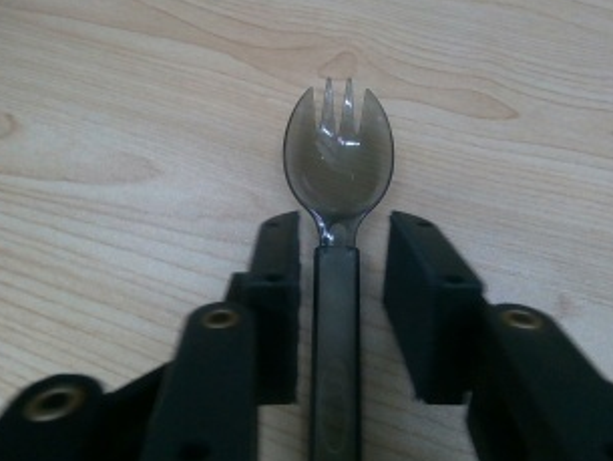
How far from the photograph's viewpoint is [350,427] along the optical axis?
0.076 metres

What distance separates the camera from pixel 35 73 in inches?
5.74

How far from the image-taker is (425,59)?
0.484 feet

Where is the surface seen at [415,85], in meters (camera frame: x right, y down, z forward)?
(0.035, -0.047, 0.143)

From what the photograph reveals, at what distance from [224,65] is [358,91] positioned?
4.6 cm

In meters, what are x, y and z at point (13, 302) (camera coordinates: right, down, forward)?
(-0.076, 0.019, 0.111)

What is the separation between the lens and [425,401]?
7.7cm

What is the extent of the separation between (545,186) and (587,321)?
0.128 feet

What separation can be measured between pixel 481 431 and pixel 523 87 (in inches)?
4.49

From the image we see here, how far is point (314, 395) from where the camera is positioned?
79 millimetres

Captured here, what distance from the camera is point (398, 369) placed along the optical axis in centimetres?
10.4

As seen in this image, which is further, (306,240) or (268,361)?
(306,240)

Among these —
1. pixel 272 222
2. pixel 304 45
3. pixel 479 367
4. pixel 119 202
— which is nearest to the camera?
pixel 479 367

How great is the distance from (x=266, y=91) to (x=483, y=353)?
10.5 centimetres

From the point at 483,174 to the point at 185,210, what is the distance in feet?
0.283

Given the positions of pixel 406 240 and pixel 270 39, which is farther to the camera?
pixel 270 39

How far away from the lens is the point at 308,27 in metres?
0.155

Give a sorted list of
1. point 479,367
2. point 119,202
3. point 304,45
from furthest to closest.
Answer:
point 304,45 → point 119,202 → point 479,367

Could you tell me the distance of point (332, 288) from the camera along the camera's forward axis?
0.088 m

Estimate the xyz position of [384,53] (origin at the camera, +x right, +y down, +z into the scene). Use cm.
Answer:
(2.7, -6.0, 14.9)

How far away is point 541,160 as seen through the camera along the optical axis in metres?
0.130

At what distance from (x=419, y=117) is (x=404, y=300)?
74 millimetres
